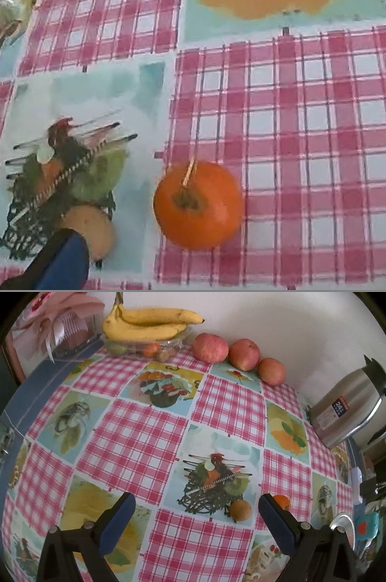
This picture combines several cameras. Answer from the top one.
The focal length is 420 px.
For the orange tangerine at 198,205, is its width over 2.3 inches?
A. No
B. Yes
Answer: A.
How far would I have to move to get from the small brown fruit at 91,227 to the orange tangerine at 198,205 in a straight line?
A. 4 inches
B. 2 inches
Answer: B.
